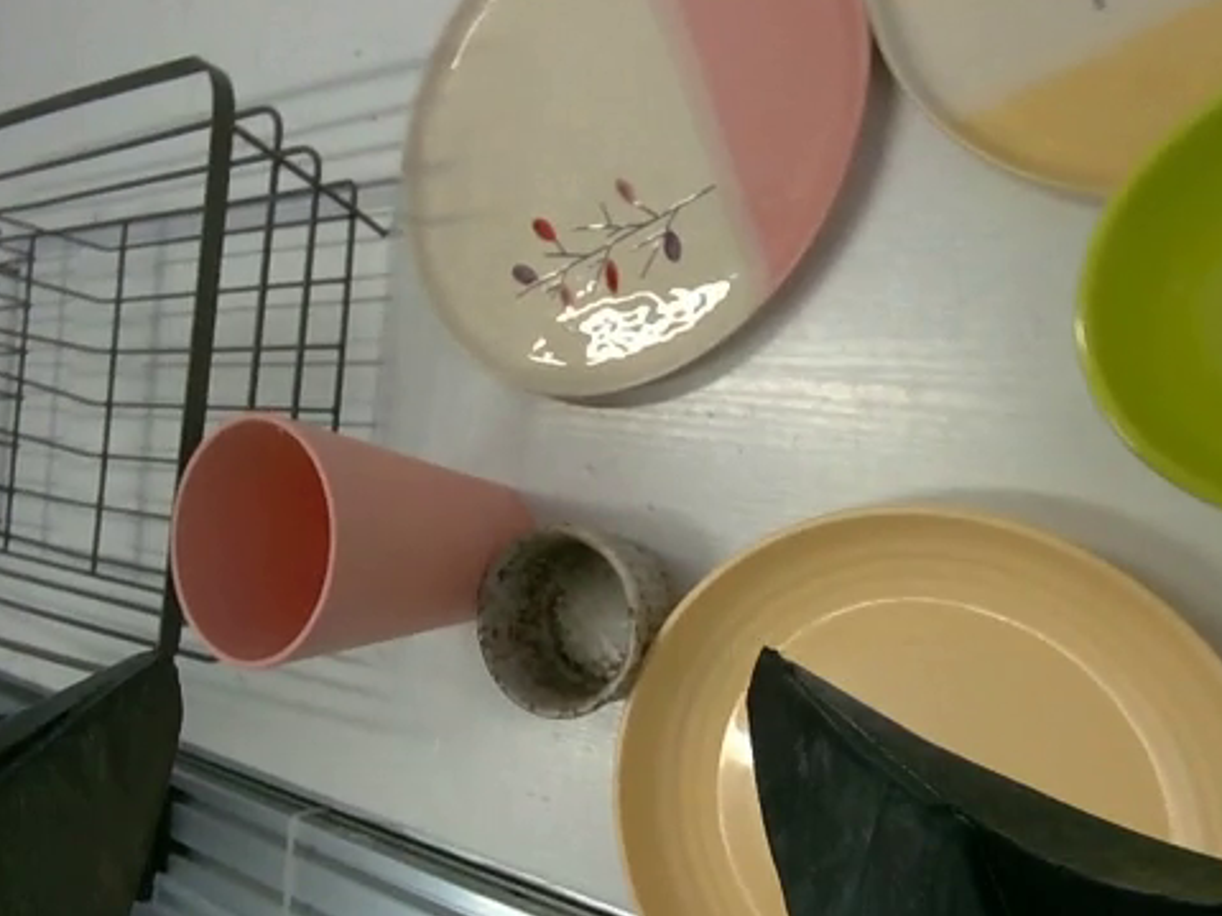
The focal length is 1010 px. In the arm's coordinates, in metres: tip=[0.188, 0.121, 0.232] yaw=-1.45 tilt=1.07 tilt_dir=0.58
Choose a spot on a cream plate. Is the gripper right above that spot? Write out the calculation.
Cream plate: pixel (1062, 59)
Going straight down, the gripper lands at: (915, 626)
Gap right in the image ≈ 0.044 m
Gap up in the image ≈ 0.170 m
Image right, in the arm's axes = (cos(yaw), sin(yaw)) = (cos(-1.45), sin(-1.45)) = (0.121, -0.993)
Image up, in the arm's axes = (-sin(yaw), cos(yaw)) = (0.993, 0.121)
Move = gap right · image right + gap up · image up = 0.044 · (0.121, -0.993) + 0.170 · (0.993, 0.121) = (0.174, -0.023) m
Target = tip + move = (0.188, 0.121) + (0.174, -0.023) = (0.362, 0.098) m
Length of the move = √(0.174² + (-0.023)²) = 0.176 m
Lined up (within 0.02 m)? 0.176 ≥ 0.02, so no
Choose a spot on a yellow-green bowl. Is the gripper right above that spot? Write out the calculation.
Yellow-green bowl: pixel (1185, 279)
Going straight down, the gripper lands at: (915, 626)
Gap right in the image ≈ 0.075 m
Gap up in the image ≈ 0.092 m
Image right, in the arm's axes = (cos(yaw), sin(yaw)) = (cos(-1.45), sin(-1.45)) = (0.121, -0.993)
Image up, in the arm's axes = (-sin(yaw), cos(yaw)) = (0.993, 0.121)
Move = gap right · image right + gap up · image up = 0.075 · (0.121, -0.993) + 0.092 · (0.993, 0.121) = (0.100, -0.063) m
Target = tip + move = (0.188, 0.121) + (0.100, -0.063) = (0.288, 0.058) m
Length of the move = √(0.100² + (-0.063)²) = 0.118 m
Lined up (within 0.02 m)? 0.118 ≥ 0.02, so no
